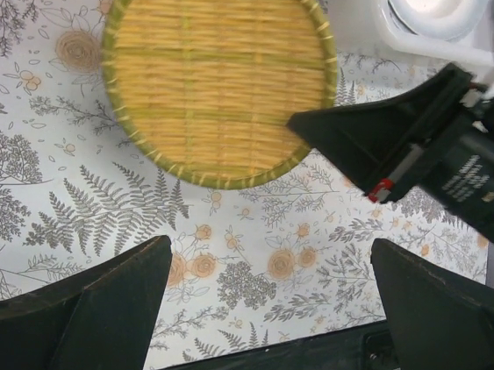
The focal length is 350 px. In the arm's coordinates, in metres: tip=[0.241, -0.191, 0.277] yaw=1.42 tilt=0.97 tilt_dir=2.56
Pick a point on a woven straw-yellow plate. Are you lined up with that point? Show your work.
Woven straw-yellow plate: at (209, 69)
Spot straight below the gripper: (147, 212)
Offset right in the picture ≈ 0.019 m
Offset up in the picture ≈ 0.116 m
Picture right, in the arm's axes = (cos(yaw), sin(yaw)) = (cos(1.42), sin(1.42)) = (0.150, 0.989)
Picture up, in the arm's axes = (-sin(yaw), cos(yaw)) = (-0.989, 0.150)
Move = offset right × picture right + offset up × picture up = 0.019 × (0.150, 0.989) + 0.116 × (-0.989, 0.150) = (-0.112, 0.036) m
Goal = tip + move = (0.241, -0.191) + (-0.112, 0.036) = (0.129, -0.155) m
Distance to move = √((-0.112)² + 0.036²) = 0.118 m
Lined up (within 0.02 m)? 0.118 ≥ 0.02, so no
